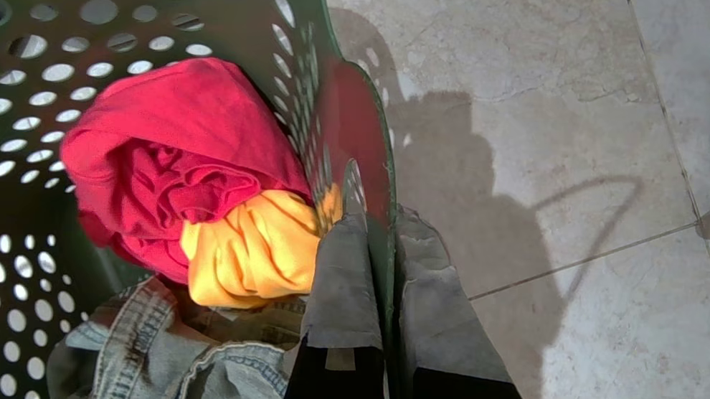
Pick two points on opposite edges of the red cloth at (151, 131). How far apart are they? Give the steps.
Real size ≈ 9.2 cm
Endpoints: (119, 81), (210, 221)
Size in the image = √((210 - 119)² + (221 - 81)²) = 167 px
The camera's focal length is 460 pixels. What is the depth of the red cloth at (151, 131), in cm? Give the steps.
Distance = focal length × real size / size in the image = 460 × 9.2 / 167 = 25.3 cm
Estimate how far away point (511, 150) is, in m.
0.520
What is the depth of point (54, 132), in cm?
26.0
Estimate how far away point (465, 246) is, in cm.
52.5
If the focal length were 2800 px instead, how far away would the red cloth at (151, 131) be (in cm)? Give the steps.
Distance = focal length × real size / size in the image = 2800 × 9.2 / 167 = 154.3 cm
